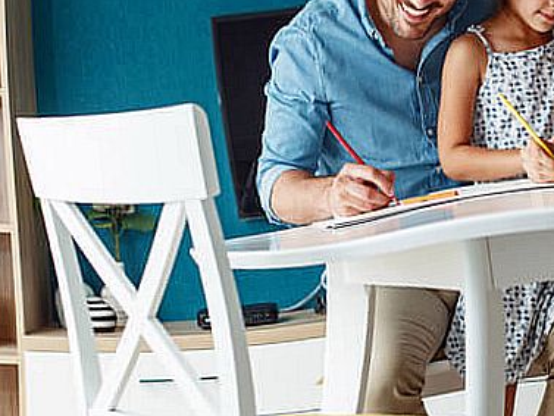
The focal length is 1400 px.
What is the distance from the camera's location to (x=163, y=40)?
4.06 meters

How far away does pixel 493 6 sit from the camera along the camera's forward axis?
248cm

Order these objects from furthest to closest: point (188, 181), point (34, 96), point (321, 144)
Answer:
point (34, 96)
point (321, 144)
point (188, 181)

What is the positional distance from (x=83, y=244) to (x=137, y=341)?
135 millimetres

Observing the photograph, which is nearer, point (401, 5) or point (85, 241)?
point (85, 241)

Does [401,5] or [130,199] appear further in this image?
[401,5]

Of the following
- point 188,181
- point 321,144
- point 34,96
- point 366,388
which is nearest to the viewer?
point 188,181

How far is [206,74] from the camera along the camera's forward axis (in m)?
4.07

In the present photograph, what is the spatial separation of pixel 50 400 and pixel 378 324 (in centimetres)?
149

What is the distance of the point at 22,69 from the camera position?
3.73 m

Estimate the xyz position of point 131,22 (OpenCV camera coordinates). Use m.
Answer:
(-0.42, -0.53, 4.05)

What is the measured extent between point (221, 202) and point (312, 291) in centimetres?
37

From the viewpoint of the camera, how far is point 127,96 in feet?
13.3

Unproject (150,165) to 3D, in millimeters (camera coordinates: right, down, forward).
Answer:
(-132, -45, 1484)

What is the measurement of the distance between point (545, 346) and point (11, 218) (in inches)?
70.9

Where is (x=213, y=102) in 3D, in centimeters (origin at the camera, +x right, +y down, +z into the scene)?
(-18, -31, 408)

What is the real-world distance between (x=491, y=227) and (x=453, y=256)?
168 mm

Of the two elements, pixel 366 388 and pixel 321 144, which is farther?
pixel 321 144

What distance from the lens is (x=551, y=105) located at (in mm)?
2378

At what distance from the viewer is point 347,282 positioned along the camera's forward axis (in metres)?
1.98

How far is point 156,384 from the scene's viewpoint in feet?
11.4

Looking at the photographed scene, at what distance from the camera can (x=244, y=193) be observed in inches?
159

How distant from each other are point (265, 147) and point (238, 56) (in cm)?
151
